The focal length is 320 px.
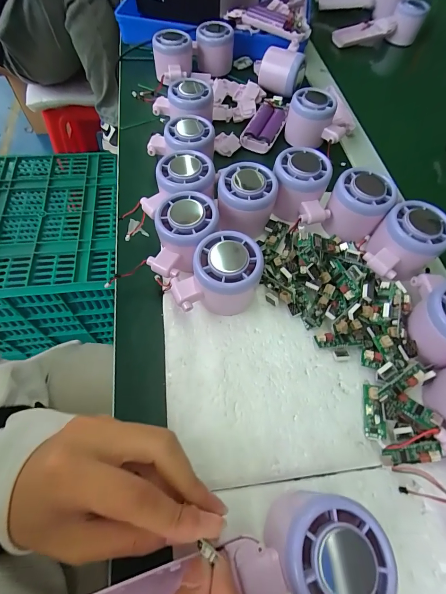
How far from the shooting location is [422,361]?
268 millimetres

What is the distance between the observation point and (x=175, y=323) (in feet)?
0.93

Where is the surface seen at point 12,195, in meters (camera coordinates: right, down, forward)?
(-0.532, -0.258, 0.783)

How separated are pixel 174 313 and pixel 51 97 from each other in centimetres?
90.9

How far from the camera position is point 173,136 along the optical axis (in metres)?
0.34

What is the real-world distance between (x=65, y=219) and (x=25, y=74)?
1.249 ft

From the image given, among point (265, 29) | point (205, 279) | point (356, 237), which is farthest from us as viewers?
point (265, 29)

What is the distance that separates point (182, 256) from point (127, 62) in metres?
0.42

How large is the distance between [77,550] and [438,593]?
21.9 centimetres

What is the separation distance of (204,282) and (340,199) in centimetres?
16.0

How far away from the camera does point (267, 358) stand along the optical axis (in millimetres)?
271

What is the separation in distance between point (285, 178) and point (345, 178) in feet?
0.19

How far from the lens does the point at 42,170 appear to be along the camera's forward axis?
2.740 feet

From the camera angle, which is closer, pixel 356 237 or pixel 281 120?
pixel 356 237

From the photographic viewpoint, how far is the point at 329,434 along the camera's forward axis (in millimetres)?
248

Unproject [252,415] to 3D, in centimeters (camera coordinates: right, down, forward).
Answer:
(2.3, 9.0, 25.1)

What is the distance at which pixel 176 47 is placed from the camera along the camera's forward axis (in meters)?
0.42

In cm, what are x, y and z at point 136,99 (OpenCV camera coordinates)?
(-11.8, -26.9, 41.6)

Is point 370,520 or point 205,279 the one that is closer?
point 370,520

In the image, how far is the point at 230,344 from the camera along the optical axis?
0.899 ft

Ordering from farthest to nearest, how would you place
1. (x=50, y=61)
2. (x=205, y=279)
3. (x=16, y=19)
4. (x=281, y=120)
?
(x=50, y=61) → (x=16, y=19) → (x=281, y=120) → (x=205, y=279)

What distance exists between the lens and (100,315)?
32.18 inches

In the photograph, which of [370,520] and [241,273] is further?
[241,273]
